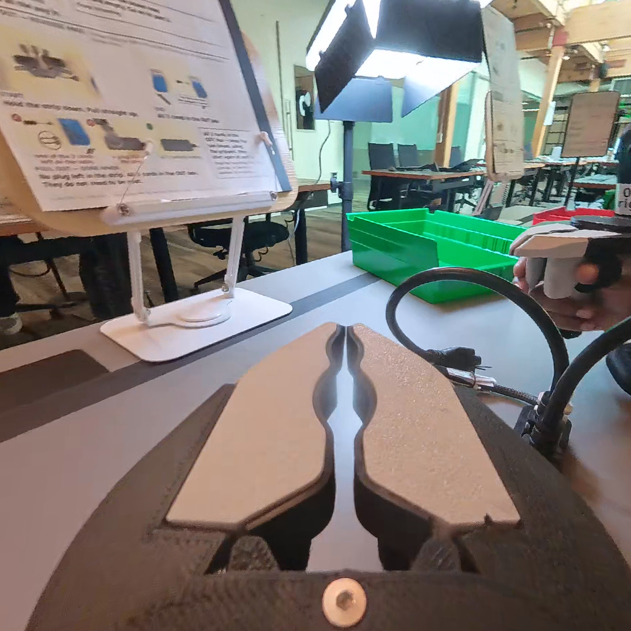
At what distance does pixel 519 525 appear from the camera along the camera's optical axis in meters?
0.06

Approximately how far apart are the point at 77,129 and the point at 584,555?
473 millimetres

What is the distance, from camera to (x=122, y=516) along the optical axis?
64mm

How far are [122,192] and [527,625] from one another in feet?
1.47

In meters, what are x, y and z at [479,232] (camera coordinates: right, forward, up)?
(0.327, 0.705, 0.156)

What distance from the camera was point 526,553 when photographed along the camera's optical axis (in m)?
0.05

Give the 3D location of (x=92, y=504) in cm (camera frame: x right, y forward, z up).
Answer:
(-15.1, 25.5, -13.3)

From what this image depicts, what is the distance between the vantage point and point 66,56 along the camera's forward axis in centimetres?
39.1

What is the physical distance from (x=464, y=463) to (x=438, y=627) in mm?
33

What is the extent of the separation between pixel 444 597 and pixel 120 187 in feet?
1.46

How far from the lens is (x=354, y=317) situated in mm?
543

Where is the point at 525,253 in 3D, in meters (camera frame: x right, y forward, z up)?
(0.178, 0.296, 0.050)

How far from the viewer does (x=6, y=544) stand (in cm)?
23.0

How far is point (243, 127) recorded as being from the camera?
51.8 centimetres

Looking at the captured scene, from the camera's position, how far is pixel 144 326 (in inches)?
20.53

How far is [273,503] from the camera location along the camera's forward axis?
64mm
